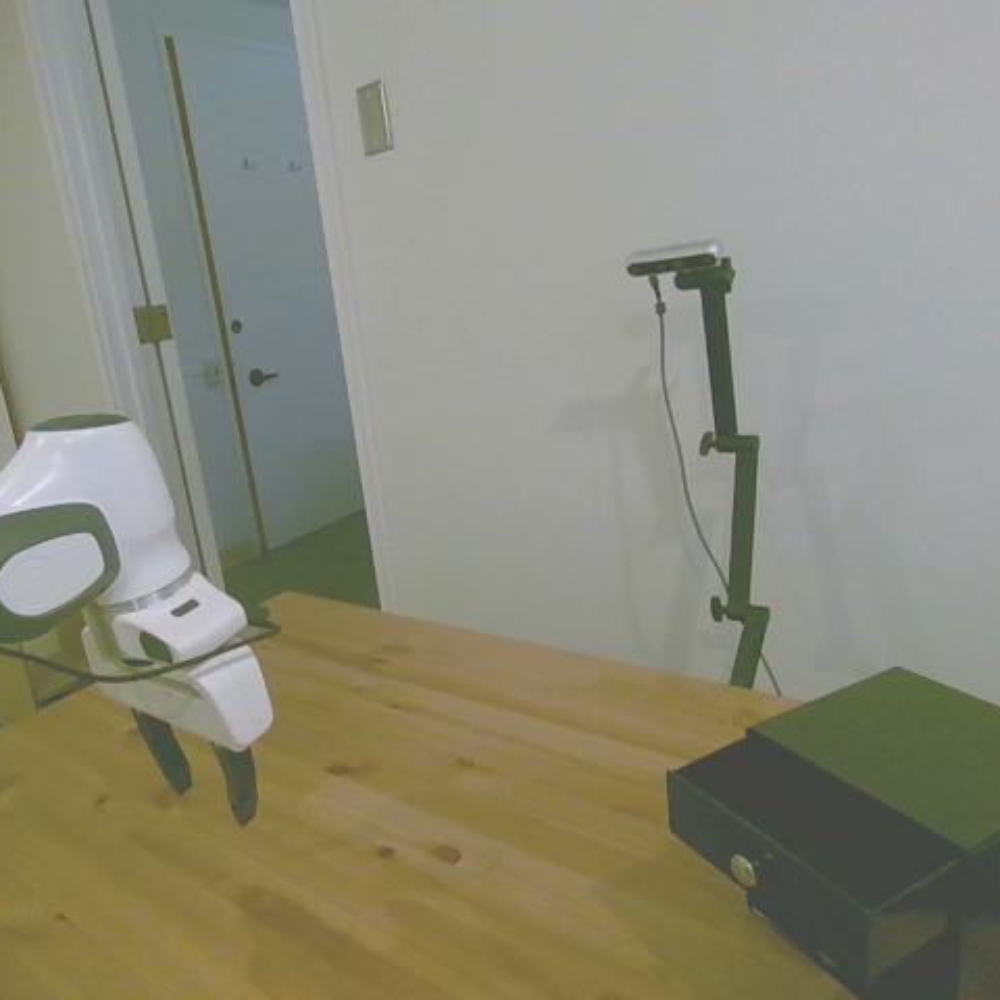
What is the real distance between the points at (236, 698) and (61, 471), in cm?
20.0
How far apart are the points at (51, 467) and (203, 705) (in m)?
0.205
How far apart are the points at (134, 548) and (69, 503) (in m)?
0.061
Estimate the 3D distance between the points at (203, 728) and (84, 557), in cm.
17.1
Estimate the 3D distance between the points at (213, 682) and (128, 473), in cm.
15.9
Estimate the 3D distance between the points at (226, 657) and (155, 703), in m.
0.108
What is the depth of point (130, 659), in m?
0.629
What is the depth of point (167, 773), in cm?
72.0
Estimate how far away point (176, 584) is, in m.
0.611
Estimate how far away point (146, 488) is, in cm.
58.8
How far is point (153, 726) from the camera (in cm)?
70.2
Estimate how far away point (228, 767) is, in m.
0.643
